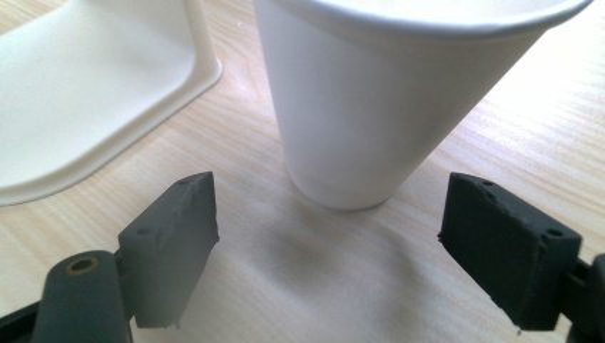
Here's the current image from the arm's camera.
Distance of the spot at <204, 290> from the lens? Use a full sentence.
Answer:
The picture puts the spot at <204, 290> at a depth of 114 millimetres.
Distance of the spot at <410, 223> from the lens? Use a full sentence.
Answer:
The picture puts the spot at <410, 223> at a depth of 132 millimetres.
Distance of the spot at <256, 165> from the lens? Use a full sentence.
Answer:
The picture puts the spot at <256, 165> at a depth of 142 millimetres.
Distance of the spot at <313, 309> from the lens? Use a full sentence.
Answer:
The picture puts the spot at <313, 309> at a depth of 113 millimetres.
Distance of the spot at <585, 229> from the lens? Use a full sentence.
Answer:
The picture puts the spot at <585, 229> at a depth of 131 millimetres.
Distance of the spot at <257, 190> from the lens? Use a full sentence.
Answer:
The picture puts the spot at <257, 190> at a depth of 136 millimetres.
